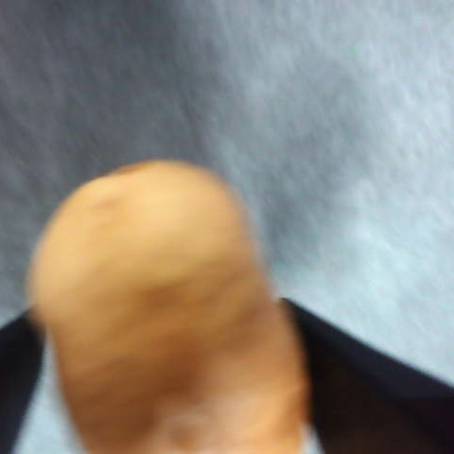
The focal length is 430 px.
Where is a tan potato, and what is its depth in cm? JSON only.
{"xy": [180, 358], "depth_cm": 8.3}
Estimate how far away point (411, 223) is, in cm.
14.6
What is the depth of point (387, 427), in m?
0.08
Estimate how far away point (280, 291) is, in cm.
14.5
